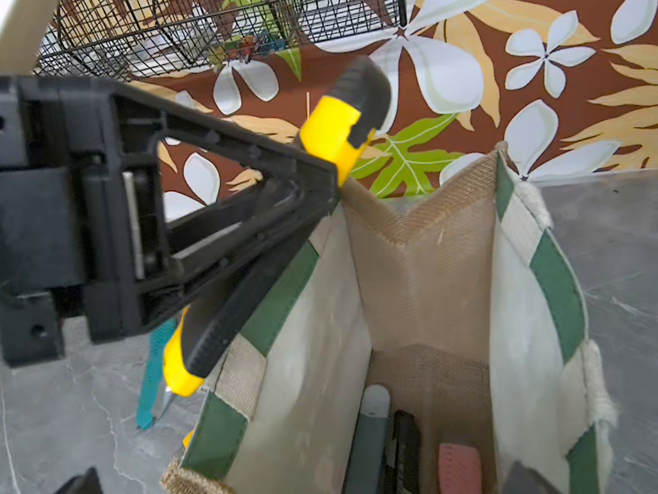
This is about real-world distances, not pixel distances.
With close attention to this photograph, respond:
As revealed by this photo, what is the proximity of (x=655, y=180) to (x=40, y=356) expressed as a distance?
2.316ft

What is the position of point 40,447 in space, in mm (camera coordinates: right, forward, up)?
(-342, 489, -222)

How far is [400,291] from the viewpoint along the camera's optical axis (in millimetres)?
360

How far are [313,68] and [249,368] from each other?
455mm

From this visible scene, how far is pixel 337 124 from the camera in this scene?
15.8 cm

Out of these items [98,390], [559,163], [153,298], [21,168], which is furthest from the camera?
[559,163]

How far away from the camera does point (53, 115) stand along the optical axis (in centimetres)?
9.8

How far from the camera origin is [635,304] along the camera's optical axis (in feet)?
1.583

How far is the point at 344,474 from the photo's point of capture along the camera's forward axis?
1.291 feet

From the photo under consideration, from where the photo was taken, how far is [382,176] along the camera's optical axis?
2.291 ft

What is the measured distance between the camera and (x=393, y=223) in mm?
309

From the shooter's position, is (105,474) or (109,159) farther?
(105,474)

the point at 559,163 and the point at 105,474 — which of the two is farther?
the point at 559,163

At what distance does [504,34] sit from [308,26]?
0.780 ft

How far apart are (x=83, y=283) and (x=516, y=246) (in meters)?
0.261

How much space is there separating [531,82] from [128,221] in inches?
23.52

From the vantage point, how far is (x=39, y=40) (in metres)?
0.120

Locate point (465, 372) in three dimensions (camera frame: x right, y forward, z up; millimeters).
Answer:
(134, 452, -117)

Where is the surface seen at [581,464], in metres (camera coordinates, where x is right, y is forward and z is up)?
(0.097, 0.180, -0.079)

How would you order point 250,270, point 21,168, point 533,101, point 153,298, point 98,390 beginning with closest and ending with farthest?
point 21,168, point 153,298, point 250,270, point 98,390, point 533,101

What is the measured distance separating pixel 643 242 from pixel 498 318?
31.9cm

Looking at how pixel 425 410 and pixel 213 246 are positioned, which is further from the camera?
pixel 425 410

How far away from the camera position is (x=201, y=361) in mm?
164
